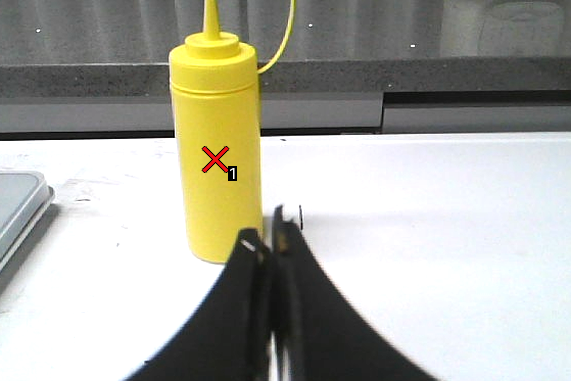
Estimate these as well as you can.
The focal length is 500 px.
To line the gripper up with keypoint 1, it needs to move thirty-six millimetres left.
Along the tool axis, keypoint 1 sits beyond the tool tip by two hundred twenty-three millimetres.
